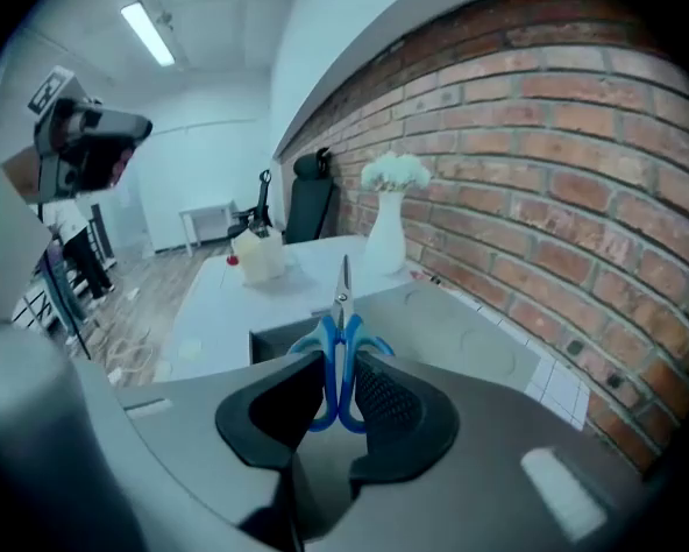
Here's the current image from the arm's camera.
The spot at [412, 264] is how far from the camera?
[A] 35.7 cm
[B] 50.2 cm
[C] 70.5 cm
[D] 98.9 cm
[B]
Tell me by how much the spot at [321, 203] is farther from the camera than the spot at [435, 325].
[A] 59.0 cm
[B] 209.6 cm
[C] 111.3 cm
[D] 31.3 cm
[A]
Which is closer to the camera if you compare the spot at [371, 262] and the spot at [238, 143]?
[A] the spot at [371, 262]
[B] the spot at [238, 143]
[A]
